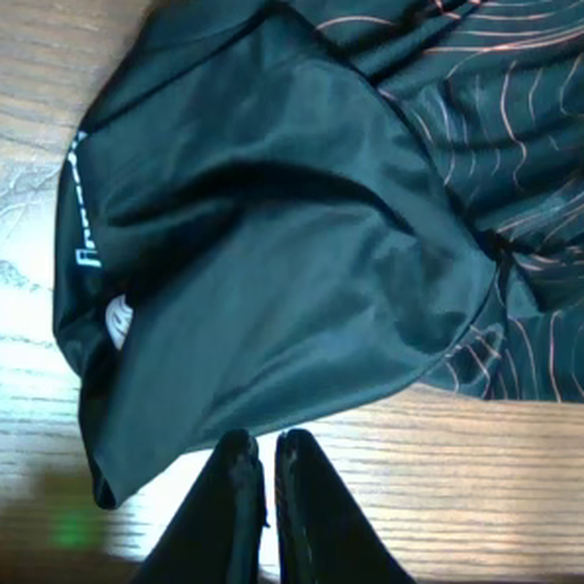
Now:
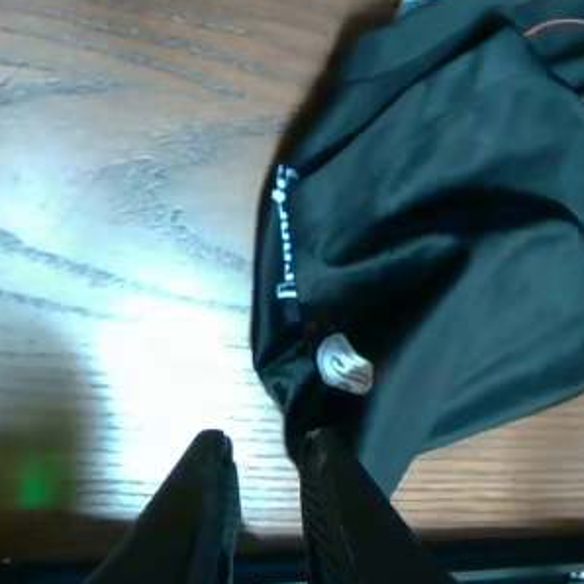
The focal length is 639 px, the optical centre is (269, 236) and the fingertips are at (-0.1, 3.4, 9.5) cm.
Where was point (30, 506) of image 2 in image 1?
[68, 546]
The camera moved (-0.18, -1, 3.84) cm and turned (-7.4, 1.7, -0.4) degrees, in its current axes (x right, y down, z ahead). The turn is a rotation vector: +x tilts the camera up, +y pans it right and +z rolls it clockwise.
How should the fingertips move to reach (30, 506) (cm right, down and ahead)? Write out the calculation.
Match in image 1: (68, 546)
Lens distortion: small
Without the rotation = (68, 546) rotated by (7.4, -1.7, 0.4) degrees = (56, 451)
Parallax in y = 451 - 506 = -55 px
Pixels from centre = 451 - 236 = 215 px
Depth = (focal length · move down - pixels from centre · move ahead) / parallax = (639 · (-1) - 215 · 3.84) / (-55) = (-639 - 825.6) / (-55) = -1464.6 / (-55) = 26.6 cm
Right of the camera = (x - centre x) · depth / focal length = (30 - 269) · 26.6 / 639 = -9.9 cm
Down from the camera = (y - centre y) · depth / focal length = (506 - 236) · 26.6 / 639 = 11.2 cm
From the fingertips = (right, down, depth) - fingertips = (-9.9, 11.2, 26.6) - (-0.1, 3.4, 9.5) = (-9.8, 7.8, 17.1) cm
Between the fingers? no
